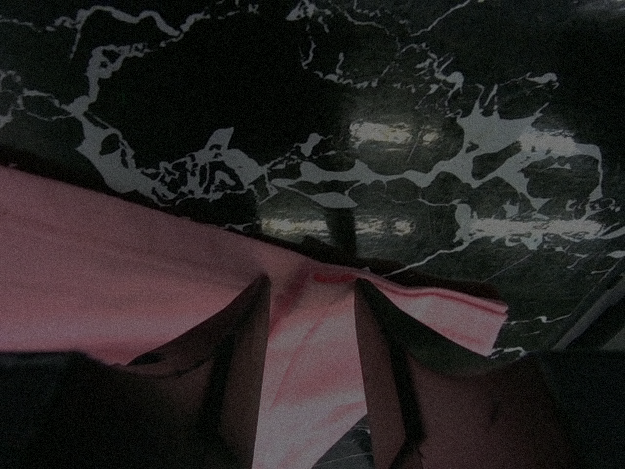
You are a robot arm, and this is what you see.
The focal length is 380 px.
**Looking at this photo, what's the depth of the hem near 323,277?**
Around 14.8 centimeters

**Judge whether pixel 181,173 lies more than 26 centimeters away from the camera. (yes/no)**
No

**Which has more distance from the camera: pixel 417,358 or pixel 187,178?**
Pixel 187,178

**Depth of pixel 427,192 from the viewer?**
Around 13.3 centimeters

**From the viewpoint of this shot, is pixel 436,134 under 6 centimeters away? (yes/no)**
No

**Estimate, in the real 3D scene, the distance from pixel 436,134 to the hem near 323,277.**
Around 6.6 centimeters

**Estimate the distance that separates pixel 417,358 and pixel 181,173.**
Around 8.5 centimeters

